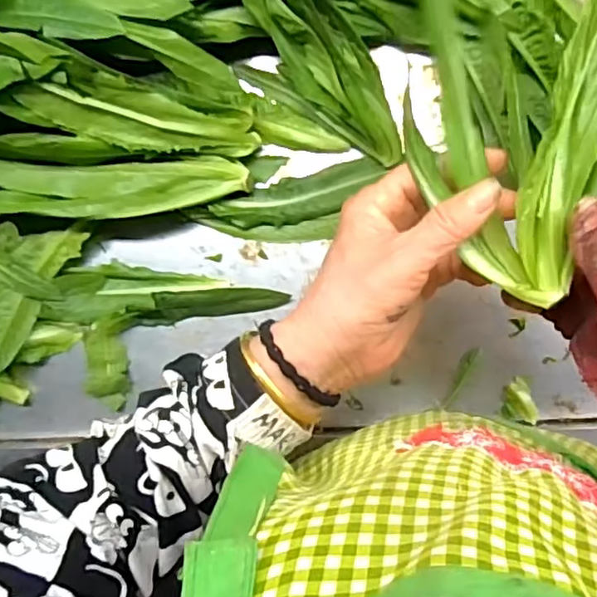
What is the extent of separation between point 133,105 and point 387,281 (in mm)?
230

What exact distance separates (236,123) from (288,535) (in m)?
0.321

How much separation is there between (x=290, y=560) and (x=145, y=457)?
0.139 metres

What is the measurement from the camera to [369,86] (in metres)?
0.439

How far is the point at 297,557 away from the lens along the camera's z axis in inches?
7.70

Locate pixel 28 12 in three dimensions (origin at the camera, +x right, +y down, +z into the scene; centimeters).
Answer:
(-16.0, -17.2, 40.3)

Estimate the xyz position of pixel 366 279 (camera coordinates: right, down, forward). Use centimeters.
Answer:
(3.5, -0.8, 29.5)

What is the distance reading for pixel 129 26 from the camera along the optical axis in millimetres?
400

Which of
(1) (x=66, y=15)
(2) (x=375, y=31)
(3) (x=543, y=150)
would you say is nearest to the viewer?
(3) (x=543, y=150)

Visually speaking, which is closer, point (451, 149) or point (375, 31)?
point (451, 149)

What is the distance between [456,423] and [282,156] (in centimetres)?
24.3

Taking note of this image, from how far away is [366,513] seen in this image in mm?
213

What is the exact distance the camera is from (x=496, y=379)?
1.567ft

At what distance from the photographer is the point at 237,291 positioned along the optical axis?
18.40 inches

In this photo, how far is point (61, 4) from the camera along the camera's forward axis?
0.403 meters

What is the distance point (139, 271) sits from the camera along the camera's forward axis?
47.9 cm

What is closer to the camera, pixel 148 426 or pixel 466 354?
pixel 148 426

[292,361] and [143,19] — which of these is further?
[143,19]

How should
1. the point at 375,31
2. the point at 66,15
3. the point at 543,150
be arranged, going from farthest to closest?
the point at 375,31 → the point at 66,15 → the point at 543,150

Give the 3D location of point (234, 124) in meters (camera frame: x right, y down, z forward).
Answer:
(-0.042, -0.122, 0.449)

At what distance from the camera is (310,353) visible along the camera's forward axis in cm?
30.8

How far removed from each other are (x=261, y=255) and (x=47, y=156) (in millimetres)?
162

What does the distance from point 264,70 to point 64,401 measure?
0.986ft
